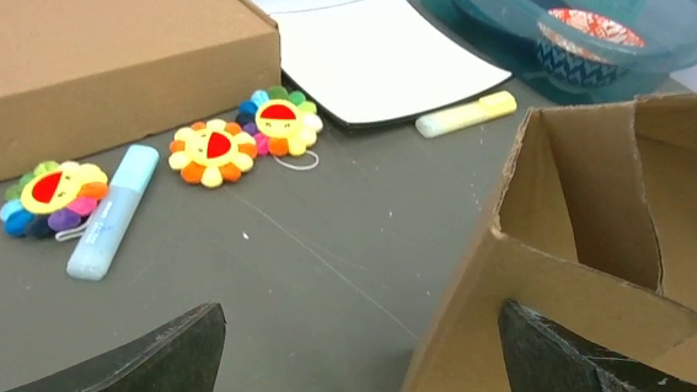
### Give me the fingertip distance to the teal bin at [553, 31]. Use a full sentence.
The separation between the fingertips and the teal bin measures 0.437 meters.

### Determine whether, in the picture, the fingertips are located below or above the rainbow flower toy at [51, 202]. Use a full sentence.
The fingertips appear below the rainbow flower toy at [51, 202] in the picture.

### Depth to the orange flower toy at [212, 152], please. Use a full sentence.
The image puts the orange flower toy at [212, 152] at a depth of 0.369 meters.

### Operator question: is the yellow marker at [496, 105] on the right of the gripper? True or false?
true

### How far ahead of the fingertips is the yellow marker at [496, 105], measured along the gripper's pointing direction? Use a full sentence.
Along the gripper's pointing direction, the yellow marker at [496, 105] lies ahead of the fingertips by 0.340 meters.

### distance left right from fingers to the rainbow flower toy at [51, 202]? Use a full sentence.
Taken left-right from the claw, the rainbow flower toy at [51, 202] is located 0.207 meters to the left.

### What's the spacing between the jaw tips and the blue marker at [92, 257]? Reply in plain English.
Straight-line range from the fingertips to the blue marker at [92, 257]: 0.227 meters.

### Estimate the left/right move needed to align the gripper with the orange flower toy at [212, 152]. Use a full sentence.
The horizontal offset in the image from the tool tip to the orange flower toy at [212, 152] is 0.115 meters to the left.

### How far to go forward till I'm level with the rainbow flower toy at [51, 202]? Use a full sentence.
The fingertips would come level with the rainbow flower toy at [51, 202] after a forward move of 0.147 meters.

